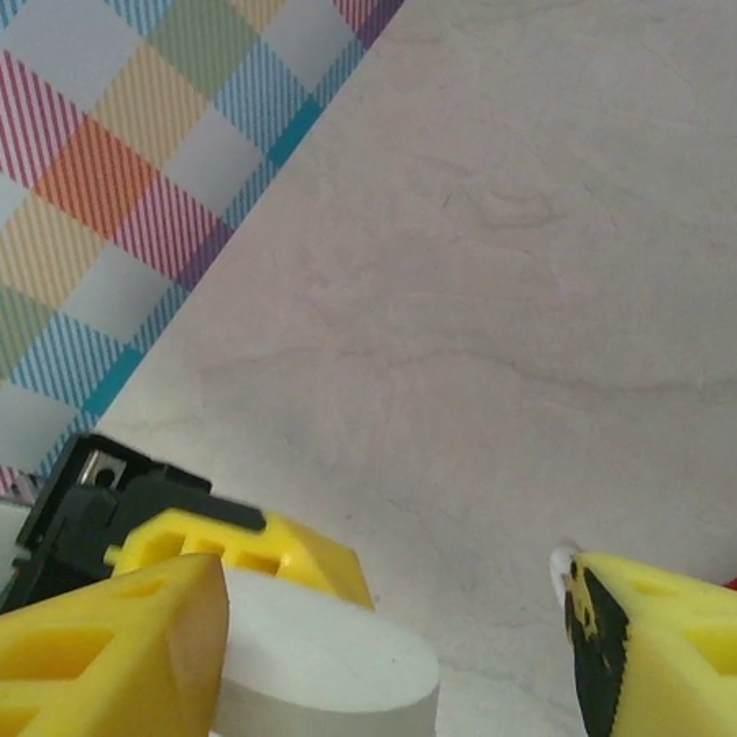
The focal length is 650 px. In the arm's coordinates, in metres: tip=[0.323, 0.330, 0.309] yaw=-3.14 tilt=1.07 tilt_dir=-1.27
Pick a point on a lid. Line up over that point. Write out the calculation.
Lid: at (319, 672)
Where the gripper would land: (680, 680)
Error right in the image ≈ -0.011 m
Error up in the image ≈ -0.011 m
Image right, in the arm's axes = (cos(yaw), sin(yaw)) = (cos(-3.14), sin(-3.14)) = (-1.000, -0.002)
Image up, in the arm's axes = (-sin(yaw), cos(yaw)) = (0.002, -1.000)
Move = error right * image right + error up * image up = -0.011 * (-1.000, -0.002) + (-0.011) * (0.002, -1.000) = (0.011, 0.011) m
Target = tip + move = (0.323, 0.330) + (0.011, 0.011) = (0.334, 0.341) m
Distance to move = sqrt(0.011^2 + 0.011^2) = 0.016 m
Lined up to begin with (within 0.02 m)? 0.016 < 0.02, so yes
